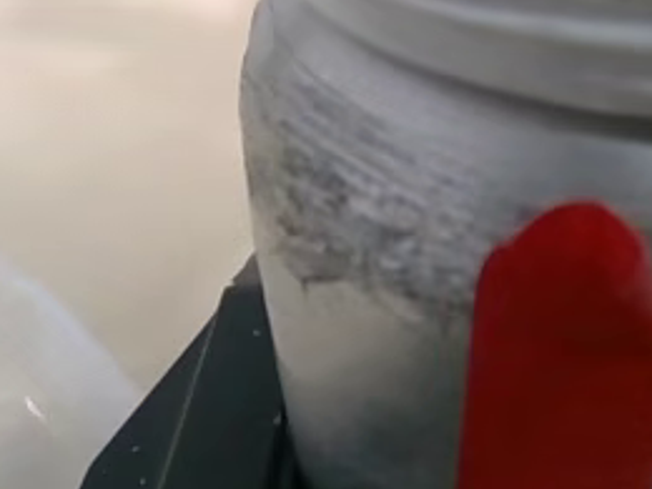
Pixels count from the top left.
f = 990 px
Nearer to camera: point (x=299, y=234), or point (x=73, y=63)?
Answer: Looks like point (x=299, y=234).
distance from point (x=33, y=73) to point (x=282, y=279) (centimeters)? Roughly is fine.
Answer: 29 centimetres
If I drew a straight line from point (x=480, y=66) to point (x=23, y=66), how long would it be (centimeters)? Roughly is fine.
Answer: It comes to 31 centimetres.
Which one is more in the foreground, point (x=282, y=279) or point (x=23, y=66)?
Answer: I'd say point (x=282, y=279).
